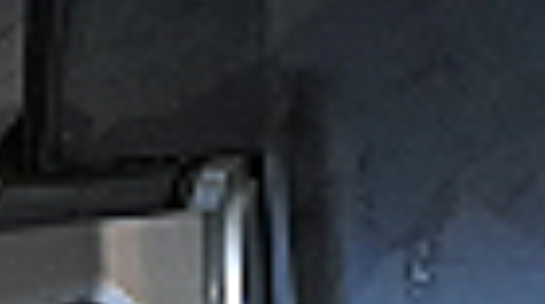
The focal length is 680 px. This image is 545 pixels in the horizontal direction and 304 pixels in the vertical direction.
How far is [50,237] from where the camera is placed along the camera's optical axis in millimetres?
227

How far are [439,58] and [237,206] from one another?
0.153 metres

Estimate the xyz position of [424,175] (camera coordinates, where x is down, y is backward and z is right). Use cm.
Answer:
(1.4, -40.6, 8.3)

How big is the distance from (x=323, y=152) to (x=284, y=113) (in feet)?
0.116

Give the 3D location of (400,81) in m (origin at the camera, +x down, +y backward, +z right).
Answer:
(-0.040, -0.420, 0.072)

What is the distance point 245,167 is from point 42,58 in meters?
0.219

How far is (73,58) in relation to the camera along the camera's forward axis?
51.3 cm

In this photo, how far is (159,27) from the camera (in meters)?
0.501

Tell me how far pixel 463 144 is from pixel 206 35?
0.625ft

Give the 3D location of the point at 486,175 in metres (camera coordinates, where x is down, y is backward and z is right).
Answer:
(0.014, -0.399, 0.114)

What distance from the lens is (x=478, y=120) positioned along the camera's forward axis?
40.5 centimetres

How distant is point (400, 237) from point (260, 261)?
0.084m

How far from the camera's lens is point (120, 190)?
0.368 m

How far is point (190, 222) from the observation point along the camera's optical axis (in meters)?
0.314

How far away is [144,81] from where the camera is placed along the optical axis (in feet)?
1.617

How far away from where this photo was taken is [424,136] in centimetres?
41.0

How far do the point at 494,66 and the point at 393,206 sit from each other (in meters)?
0.094

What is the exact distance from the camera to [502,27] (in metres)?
0.411
